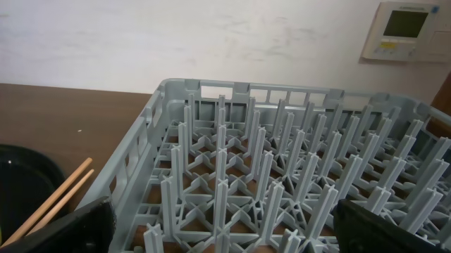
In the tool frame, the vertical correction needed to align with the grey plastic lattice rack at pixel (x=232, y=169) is 14.2 cm down.
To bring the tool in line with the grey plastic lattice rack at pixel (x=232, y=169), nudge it right.
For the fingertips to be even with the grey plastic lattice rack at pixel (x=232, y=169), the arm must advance 23.1 cm.
